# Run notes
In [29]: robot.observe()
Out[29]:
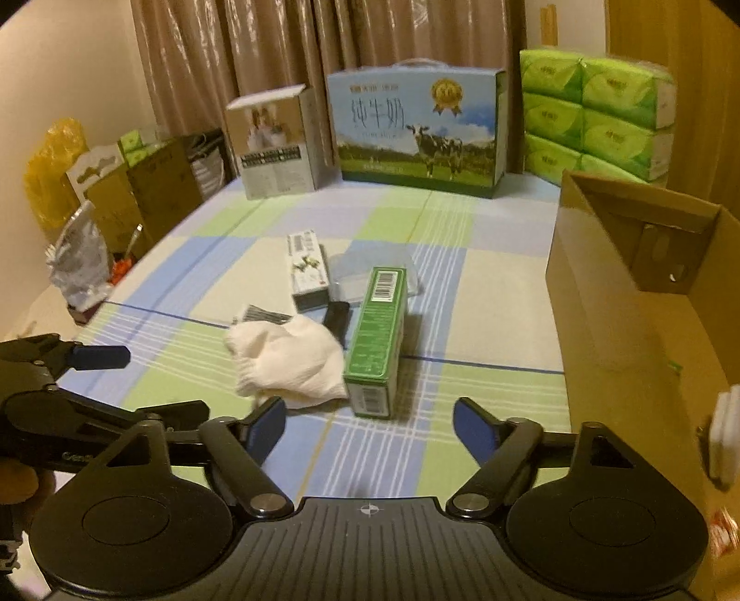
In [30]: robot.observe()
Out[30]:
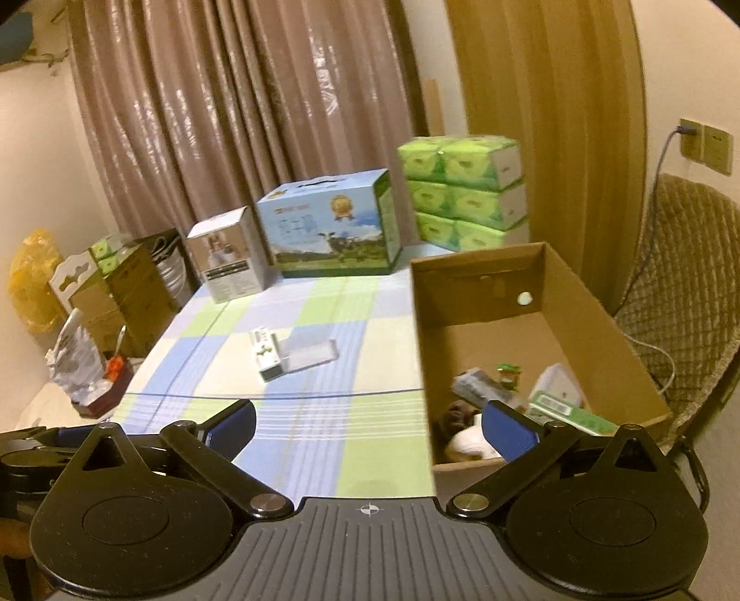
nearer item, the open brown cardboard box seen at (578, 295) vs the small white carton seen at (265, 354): the open brown cardboard box
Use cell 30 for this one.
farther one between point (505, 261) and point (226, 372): point (226, 372)
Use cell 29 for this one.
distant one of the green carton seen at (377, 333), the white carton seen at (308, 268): the white carton
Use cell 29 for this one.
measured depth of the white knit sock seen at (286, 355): 25.4 cm
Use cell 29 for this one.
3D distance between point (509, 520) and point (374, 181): 58.5 cm
